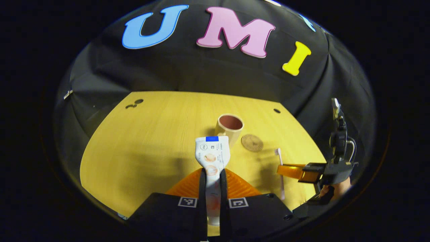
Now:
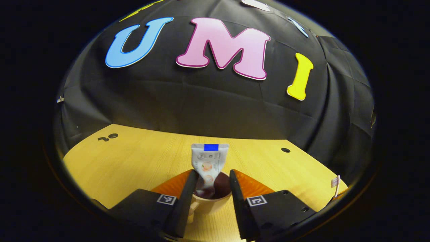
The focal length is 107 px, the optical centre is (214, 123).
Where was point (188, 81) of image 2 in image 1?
[205, 56]
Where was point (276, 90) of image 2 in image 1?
[273, 65]
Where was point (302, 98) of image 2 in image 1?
[295, 74]
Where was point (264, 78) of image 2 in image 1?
[264, 56]
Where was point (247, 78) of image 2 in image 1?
[251, 56]
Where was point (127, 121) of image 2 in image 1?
[149, 88]
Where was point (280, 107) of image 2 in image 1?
[275, 78]
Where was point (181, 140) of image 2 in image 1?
[198, 98]
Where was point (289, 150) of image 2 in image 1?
[279, 111]
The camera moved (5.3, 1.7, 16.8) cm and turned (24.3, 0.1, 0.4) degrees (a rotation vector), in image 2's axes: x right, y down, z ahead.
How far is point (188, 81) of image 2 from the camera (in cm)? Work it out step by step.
Same point in image 1: (205, 56)
Lens distortion: too large to triangulate
Estimated depth ≈ 36.2 cm
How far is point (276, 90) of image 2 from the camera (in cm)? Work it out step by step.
Same point in image 1: (273, 65)
Lens distortion: too large to triangulate
Estimated depth ≈ 40.8 cm
